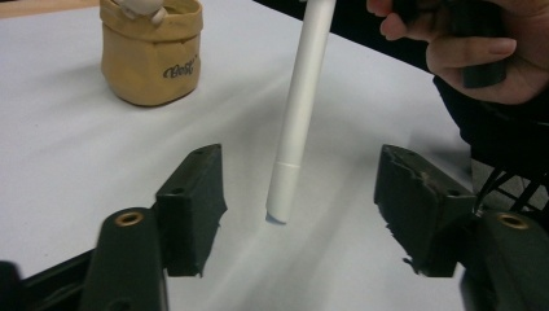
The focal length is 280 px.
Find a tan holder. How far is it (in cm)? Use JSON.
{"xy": [152, 53], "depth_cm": 21.6}
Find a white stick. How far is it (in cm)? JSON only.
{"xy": [313, 34], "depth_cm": 10.4}
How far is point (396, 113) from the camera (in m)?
0.34
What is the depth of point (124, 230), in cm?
6.3
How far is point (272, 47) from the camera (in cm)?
40.6
